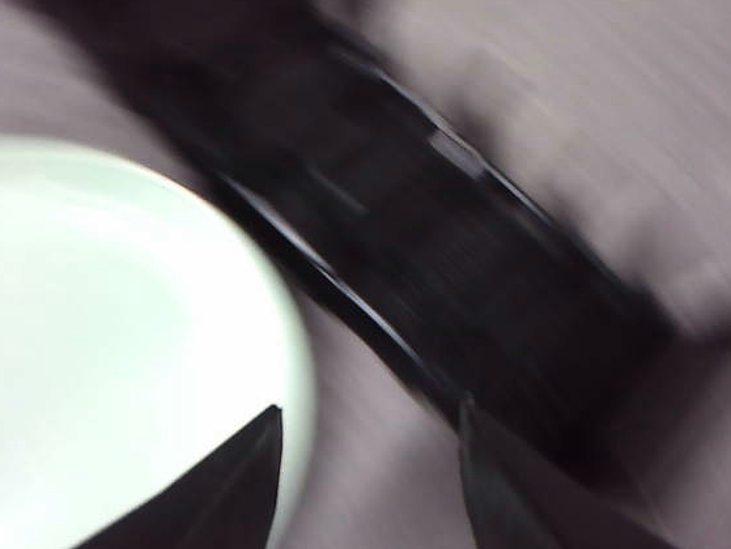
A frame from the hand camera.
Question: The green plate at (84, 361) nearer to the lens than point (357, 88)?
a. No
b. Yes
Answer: b. Yes

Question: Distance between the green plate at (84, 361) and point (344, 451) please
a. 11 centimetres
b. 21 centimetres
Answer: a. 11 centimetres

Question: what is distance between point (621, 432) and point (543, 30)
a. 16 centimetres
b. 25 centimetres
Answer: b. 25 centimetres

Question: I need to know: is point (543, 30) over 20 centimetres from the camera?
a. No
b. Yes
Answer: b. Yes

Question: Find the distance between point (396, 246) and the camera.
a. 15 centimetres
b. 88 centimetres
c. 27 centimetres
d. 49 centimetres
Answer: c. 27 centimetres

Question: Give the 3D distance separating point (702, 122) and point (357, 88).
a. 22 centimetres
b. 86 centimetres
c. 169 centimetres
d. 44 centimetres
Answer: a. 22 centimetres

